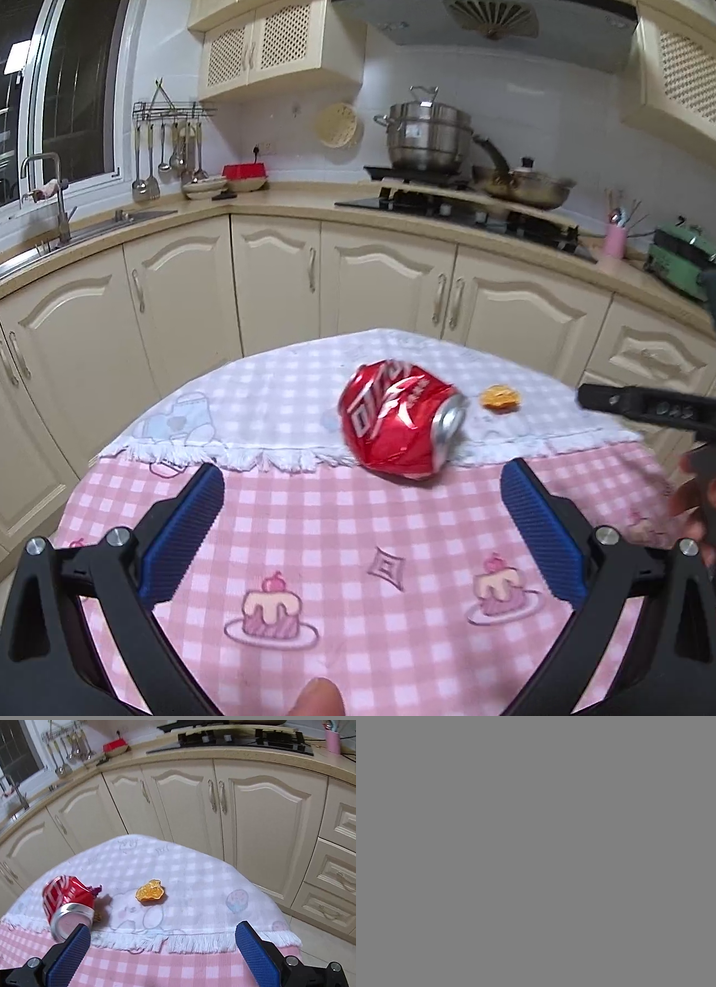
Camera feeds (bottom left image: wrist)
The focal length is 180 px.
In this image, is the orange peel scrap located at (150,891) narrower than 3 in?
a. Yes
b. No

a

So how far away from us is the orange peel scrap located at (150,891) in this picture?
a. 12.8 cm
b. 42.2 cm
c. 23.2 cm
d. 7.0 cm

c

